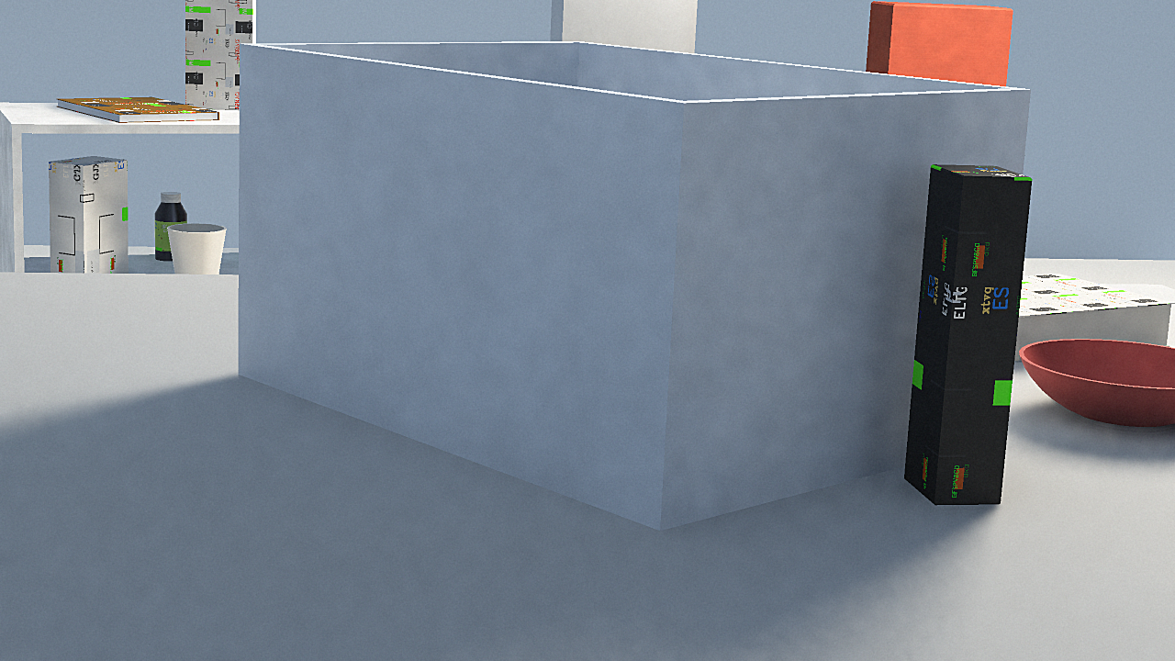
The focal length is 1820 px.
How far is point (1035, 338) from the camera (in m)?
1.370
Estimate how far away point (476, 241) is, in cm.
101.9
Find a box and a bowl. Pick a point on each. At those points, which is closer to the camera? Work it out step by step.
Box: pixel (967, 332), depth ≈ 98.2 cm
Bowl: pixel (1108, 369), depth ≈ 127.5 cm
Depths: 98.2 < 127.5
Closer to the camera: box
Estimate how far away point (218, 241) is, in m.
2.582
